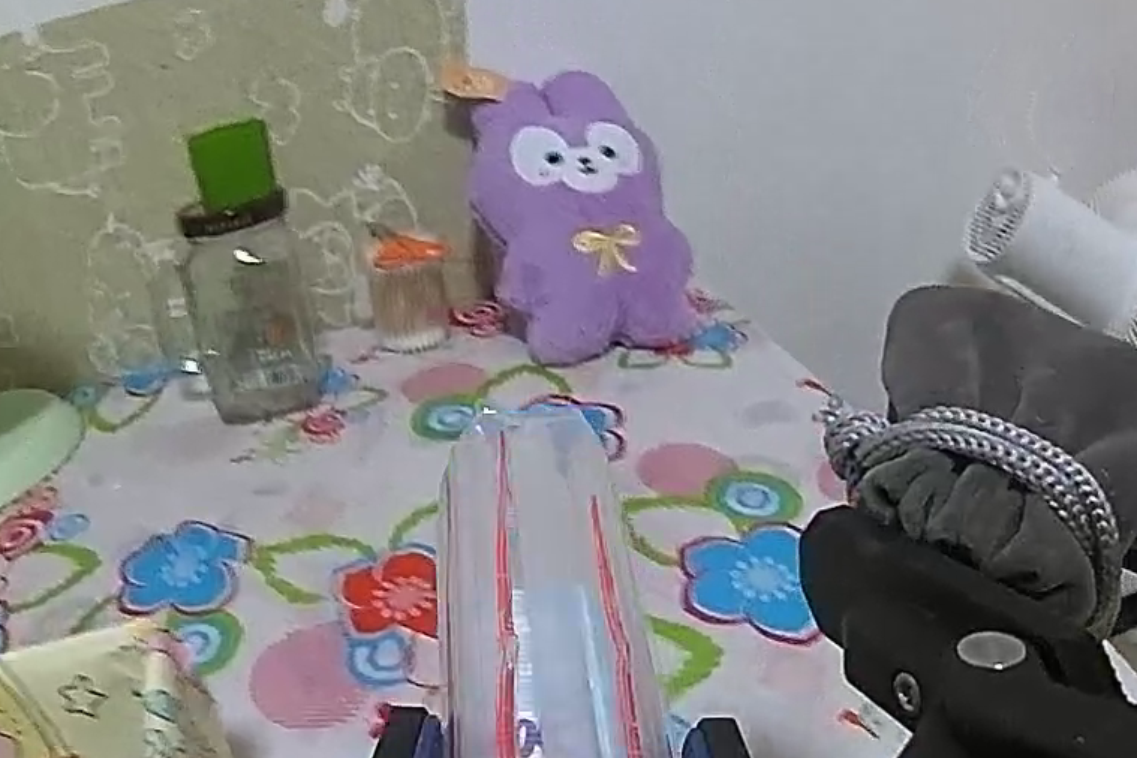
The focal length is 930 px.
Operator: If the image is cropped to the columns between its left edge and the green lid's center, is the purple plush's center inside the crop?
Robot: No.
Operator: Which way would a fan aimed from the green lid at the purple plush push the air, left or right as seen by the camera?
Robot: Right.
